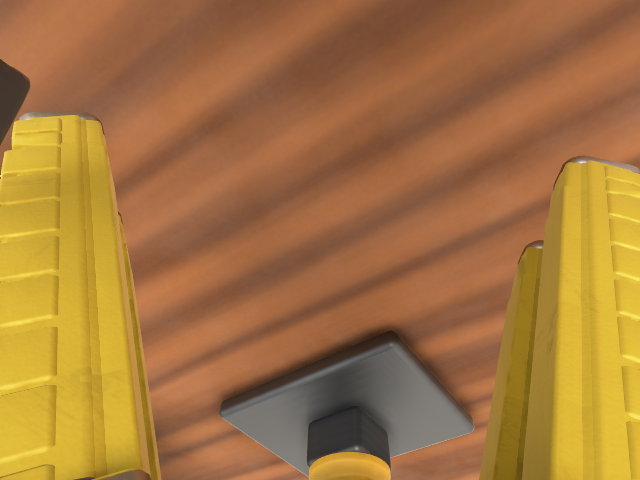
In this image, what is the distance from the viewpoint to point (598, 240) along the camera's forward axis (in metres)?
0.10

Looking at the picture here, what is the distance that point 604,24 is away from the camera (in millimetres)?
160

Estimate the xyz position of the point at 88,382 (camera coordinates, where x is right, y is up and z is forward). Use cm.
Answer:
(-3.2, -1.9, 6.7)

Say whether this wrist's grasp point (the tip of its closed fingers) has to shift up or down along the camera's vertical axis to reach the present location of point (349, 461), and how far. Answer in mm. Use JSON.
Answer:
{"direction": "down", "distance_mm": 126}

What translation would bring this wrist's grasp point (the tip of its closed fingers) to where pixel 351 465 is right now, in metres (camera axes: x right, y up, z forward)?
(0.013, -0.128, 0.107)

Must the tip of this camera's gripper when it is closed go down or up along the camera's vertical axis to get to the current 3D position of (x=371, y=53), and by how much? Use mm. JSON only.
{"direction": "up", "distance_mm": 51}

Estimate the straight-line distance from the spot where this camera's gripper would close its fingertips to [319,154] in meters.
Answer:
0.05

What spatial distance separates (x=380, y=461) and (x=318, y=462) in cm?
3.3

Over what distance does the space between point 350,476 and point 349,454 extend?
11mm

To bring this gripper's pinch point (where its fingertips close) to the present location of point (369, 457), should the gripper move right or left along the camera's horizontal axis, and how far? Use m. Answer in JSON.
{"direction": "right", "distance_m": 0.022}

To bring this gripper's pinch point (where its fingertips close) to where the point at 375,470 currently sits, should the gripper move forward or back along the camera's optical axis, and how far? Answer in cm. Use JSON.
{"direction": "forward", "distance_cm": 11.0}

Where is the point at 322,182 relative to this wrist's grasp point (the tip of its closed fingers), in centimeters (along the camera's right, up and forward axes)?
(-0.2, 1.1, 5.3)

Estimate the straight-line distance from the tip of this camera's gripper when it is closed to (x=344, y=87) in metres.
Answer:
0.05

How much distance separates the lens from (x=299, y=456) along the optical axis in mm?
315

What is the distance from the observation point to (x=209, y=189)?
0.20 m

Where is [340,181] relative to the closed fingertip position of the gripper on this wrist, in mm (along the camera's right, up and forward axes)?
(5, 11, 53)

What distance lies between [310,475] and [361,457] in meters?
0.03

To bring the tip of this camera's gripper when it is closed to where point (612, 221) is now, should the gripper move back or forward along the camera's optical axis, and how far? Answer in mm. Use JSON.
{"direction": "back", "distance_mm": 38}

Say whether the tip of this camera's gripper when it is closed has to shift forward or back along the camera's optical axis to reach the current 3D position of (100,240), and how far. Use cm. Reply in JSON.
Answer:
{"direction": "back", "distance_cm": 5.5}

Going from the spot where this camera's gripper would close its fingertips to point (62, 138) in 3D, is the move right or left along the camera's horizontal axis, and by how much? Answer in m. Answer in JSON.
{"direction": "left", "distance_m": 0.064}
